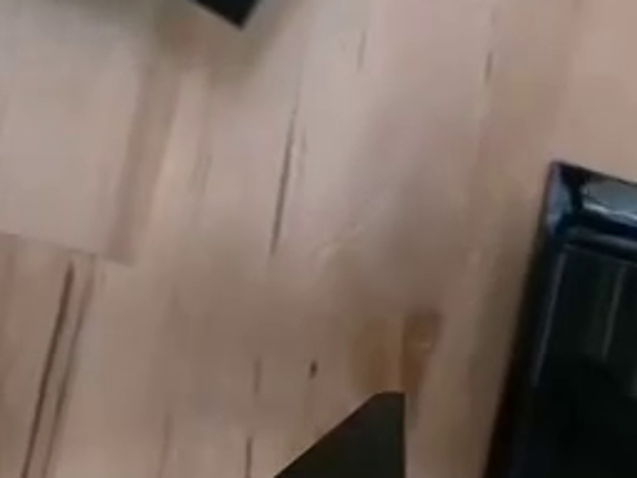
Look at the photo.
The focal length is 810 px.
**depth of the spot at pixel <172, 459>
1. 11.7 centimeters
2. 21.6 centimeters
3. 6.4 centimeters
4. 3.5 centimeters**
1

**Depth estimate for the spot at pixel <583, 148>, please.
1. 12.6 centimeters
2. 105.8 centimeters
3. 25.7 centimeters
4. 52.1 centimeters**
1

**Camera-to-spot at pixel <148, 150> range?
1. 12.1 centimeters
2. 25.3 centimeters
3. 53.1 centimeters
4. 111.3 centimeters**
1

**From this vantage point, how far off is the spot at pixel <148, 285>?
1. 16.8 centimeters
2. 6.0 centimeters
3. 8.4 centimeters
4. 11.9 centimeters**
4

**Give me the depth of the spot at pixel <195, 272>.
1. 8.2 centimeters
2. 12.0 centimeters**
2

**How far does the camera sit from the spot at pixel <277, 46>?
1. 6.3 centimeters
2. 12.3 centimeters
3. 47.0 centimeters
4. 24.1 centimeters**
2

